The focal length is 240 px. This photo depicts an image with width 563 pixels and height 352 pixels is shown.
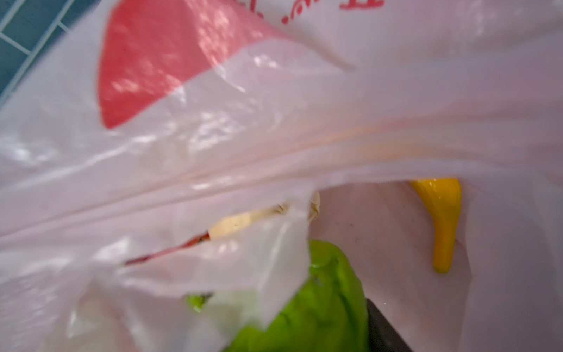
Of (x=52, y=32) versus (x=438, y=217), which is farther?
(x=52, y=32)

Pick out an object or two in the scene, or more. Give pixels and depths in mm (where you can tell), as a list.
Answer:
- banana (442,227): 162 mm
- cream lumpy fruit (241,220)

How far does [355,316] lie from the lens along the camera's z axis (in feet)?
0.248

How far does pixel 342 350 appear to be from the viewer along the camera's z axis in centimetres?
7.0

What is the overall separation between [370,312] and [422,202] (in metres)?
0.133

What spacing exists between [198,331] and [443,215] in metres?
0.161

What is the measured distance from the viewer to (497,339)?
15.2 centimetres

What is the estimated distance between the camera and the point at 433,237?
0.179 metres

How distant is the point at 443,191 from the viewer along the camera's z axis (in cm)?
15.7

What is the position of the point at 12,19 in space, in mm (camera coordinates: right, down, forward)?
(-376, -205, 330)

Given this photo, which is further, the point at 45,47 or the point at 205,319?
the point at 45,47

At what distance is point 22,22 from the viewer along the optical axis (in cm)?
33.9

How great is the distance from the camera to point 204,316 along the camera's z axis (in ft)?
0.271

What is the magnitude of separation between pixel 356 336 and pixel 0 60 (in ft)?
1.750

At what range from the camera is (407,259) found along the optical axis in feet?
0.588

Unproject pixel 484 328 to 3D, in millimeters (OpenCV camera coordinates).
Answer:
(134, 94, 157)

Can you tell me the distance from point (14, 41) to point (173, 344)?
0.495 meters
